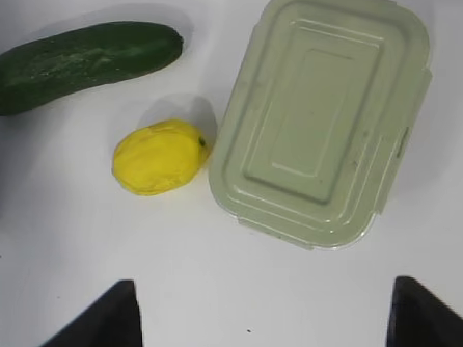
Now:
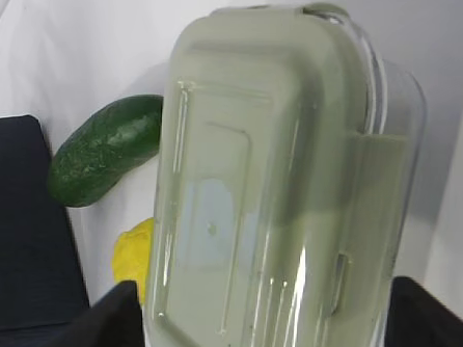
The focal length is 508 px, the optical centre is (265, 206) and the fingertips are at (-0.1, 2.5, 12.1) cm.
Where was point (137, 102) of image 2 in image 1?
[149, 27]
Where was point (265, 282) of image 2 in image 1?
[372, 136]
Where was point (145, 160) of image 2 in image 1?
[131, 78]
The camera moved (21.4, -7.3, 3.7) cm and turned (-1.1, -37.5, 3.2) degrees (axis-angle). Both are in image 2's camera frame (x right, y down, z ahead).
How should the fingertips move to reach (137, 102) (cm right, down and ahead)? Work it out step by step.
Same point in image 1: (149, 27)
Lens distortion: small
Without the rotation = (149, 27) rotated by (1.1, 37.5, -3.2) degrees = (487, 1)
Parallax in x = 487 - 137 = 350 px
Pixels from centre = 487 - 265 = 222 px
Depth = (focal length * move right - pixels from centre * move ahead) / parallax = (508 * 21.4 - 222 * 3.7) / 350 = (10871.2 - 821.4) / 350 = 10049.8 / 350 = 28.7 cm
Right of the camera = (x - centre x) * depth / focal length = (137 - 265) * 28.7 / 508 = -7.2 cm
Down from the camera = (y - centre y) * depth / focal length = (102 - 206) * 28.7 / 508 = -5.9 cm
From the fingertips = (right, down, depth) - fingertips = (-7.2, -5.9, 28.7) - (-0.1, 2.5, 12.1) = (-7.1, -8.4, 16.6) cm
Between the fingers? no
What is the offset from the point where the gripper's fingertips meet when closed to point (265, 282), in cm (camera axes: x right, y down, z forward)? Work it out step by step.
Same point in image 1: (372, 136)
Lens distortion: small
Without the rotation = (372, 136) rotated by (1.1, 37.5, -3.2) degrees = (851, 66)
Parallax in x = 851 - 265 = 586 px
Pixels from centre = 851 - 265 = 586 px
Depth = (focal length * move right - pixels from centre * move ahead) / parallax = (508 * 21.4 - 586 * 3.7) / 586 = (10871.2 - 2168.2) / 586 = 8703 / 586 = 14.9 cm
Right of the camera = (x - centre x) * depth / focal length = (265 - 265) * 14.9 / 508 = 0.0 cm
Down from the camera = (y - centre y) * depth / focal length = (282 - 206) * 14.9 / 508 = 2.2 cm
From the fingertips = (right, down, depth) - fingertips = (0.0, 2.2, 14.9) - (-0.1, 2.5, 12.1) = (0.1, -0.3, 2.8) cm
Between the fingers? no
